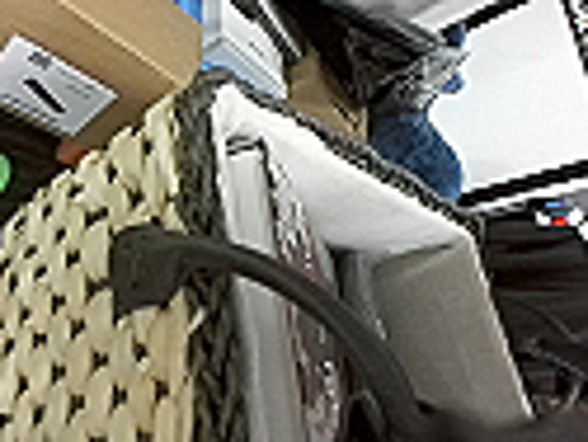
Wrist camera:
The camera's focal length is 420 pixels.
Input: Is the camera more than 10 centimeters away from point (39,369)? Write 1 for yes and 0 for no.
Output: 1
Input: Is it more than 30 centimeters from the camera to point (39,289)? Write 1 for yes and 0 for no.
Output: 0
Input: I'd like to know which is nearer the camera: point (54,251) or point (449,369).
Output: Point (54,251).
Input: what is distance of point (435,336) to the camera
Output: Approximately 41.4 centimeters.
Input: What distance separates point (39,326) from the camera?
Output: Approximately 20.2 centimeters.
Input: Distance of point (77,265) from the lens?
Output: Approximately 20.0 centimeters.
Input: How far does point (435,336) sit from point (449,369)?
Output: Approximately 3.3 centimeters.
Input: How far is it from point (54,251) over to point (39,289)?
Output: Approximately 2.0 centimeters.
